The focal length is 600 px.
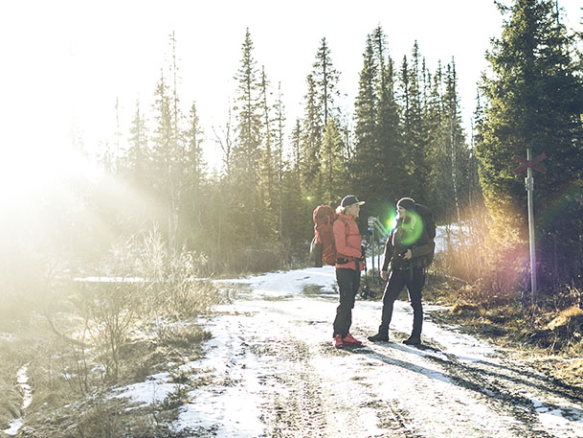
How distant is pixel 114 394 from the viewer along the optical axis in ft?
24.5

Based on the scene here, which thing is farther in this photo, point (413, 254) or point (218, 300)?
point (218, 300)

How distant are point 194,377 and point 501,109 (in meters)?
19.5

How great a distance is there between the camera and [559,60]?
77.7ft

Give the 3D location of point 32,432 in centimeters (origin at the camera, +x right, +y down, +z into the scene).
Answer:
(-288, 235, 660)

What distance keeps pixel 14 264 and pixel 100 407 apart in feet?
40.3

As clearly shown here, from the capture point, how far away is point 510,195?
23.6 m

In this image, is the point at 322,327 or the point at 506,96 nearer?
the point at 322,327

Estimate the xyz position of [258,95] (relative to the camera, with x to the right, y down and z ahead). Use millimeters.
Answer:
(-3010, -11071, 53383)

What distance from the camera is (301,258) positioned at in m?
37.7

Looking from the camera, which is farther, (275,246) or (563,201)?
(275,246)

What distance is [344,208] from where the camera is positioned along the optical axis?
962 cm

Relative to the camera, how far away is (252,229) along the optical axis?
143 feet

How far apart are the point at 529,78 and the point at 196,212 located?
23802 millimetres

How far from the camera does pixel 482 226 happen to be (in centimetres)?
1999

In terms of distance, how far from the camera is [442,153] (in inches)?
1911

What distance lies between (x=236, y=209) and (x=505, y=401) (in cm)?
3699

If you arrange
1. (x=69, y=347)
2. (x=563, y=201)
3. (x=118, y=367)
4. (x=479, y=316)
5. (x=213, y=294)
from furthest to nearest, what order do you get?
(x=563, y=201)
(x=213, y=294)
(x=479, y=316)
(x=69, y=347)
(x=118, y=367)

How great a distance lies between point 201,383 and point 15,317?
8867mm

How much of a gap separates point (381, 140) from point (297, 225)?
10862 mm

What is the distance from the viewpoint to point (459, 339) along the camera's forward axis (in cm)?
1054

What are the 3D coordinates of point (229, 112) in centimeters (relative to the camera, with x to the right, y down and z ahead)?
(-574, -966, 5399)

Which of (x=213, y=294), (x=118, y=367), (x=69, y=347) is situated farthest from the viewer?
(x=213, y=294)
